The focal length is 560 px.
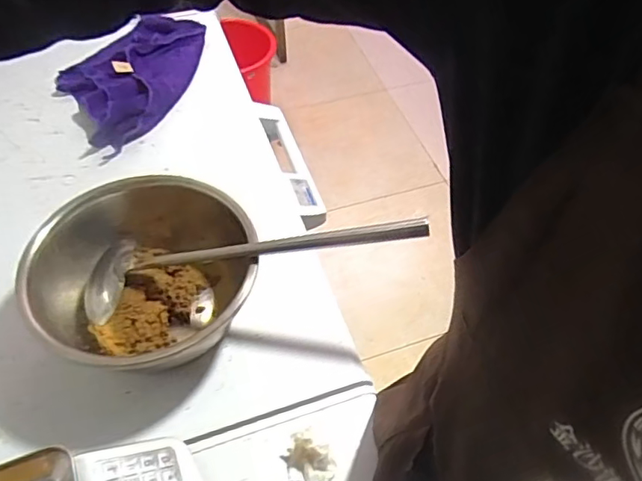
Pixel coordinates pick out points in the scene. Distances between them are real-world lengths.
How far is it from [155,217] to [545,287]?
0.731 meters

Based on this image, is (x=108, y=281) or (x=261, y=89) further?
(x=261, y=89)

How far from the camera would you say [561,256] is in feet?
0.852

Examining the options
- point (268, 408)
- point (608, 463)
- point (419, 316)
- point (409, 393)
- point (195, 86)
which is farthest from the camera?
point (419, 316)

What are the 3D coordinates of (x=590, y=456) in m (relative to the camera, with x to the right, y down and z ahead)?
(0.131, 0.105, 0.265)

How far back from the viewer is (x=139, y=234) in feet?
2.934

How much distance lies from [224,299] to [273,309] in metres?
0.088

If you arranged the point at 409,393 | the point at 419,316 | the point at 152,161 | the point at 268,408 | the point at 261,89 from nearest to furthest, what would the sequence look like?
the point at 409,393 → the point at 268,408 → the point at 152,161 → the point at 419,316 → the point at 261,89

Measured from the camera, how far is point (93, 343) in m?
0.781

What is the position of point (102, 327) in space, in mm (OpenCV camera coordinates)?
(-291, 116, 762)

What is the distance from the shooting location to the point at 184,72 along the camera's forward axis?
45.00 inches

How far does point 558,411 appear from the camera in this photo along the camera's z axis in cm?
27.5

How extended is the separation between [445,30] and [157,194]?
2.204 ft

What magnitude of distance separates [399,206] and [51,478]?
167.6 cm

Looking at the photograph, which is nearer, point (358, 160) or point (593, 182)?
point (593, 182)

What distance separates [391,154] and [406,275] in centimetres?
60.2

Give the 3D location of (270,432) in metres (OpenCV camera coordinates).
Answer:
(-0.064, 0.243, 0.715)

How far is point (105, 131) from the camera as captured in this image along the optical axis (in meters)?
1.014

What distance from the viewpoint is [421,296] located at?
1.834m

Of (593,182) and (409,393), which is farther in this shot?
(409,393)

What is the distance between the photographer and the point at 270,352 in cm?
78.1

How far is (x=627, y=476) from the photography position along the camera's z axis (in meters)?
0.250

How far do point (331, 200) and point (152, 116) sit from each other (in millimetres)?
1066
